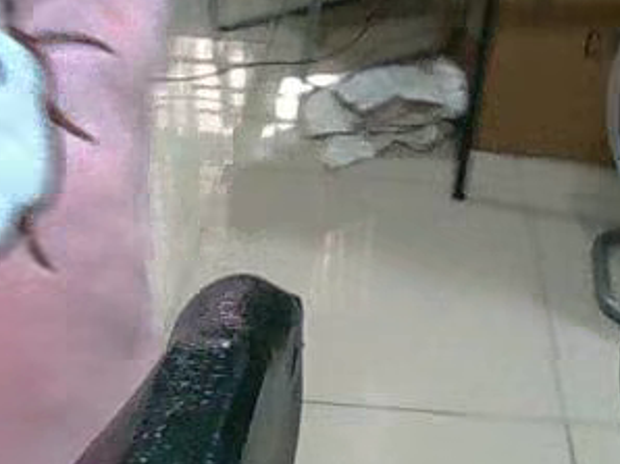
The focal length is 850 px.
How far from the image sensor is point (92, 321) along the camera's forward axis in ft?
0.849

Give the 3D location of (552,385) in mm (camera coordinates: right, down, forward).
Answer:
(318, 202, 1075)

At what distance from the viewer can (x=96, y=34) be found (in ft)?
0.845

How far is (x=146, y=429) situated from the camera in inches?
2.58

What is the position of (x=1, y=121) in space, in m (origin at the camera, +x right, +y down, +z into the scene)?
(-0.085, -0.030, 0.245)

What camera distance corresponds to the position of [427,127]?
1.525 meters

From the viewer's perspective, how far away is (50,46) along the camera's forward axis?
0.251 m

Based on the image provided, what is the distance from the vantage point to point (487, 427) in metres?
1.022

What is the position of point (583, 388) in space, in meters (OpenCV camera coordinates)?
(0.360, 0.206, 1.075)

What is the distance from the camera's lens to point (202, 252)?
1.287 metres

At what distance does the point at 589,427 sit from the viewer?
1.020 metres

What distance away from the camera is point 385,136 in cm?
153.5
